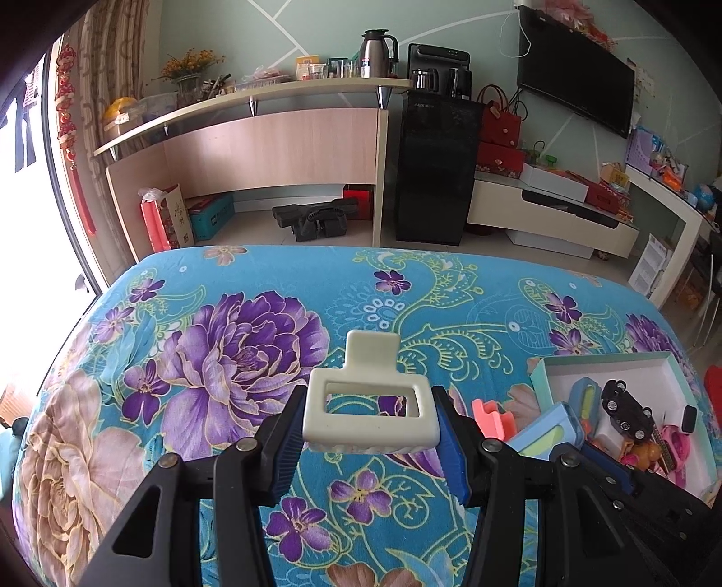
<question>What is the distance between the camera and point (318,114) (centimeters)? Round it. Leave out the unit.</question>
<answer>101</answer>
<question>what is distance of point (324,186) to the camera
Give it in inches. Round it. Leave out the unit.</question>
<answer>55</answer>
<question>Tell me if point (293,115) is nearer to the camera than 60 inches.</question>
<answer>yes</answer>
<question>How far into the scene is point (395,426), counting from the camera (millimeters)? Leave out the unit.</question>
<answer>95</answer>
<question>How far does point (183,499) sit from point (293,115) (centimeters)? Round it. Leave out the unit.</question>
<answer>141</answer>
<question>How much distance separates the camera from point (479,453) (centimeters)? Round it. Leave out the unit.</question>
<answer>7</answer>
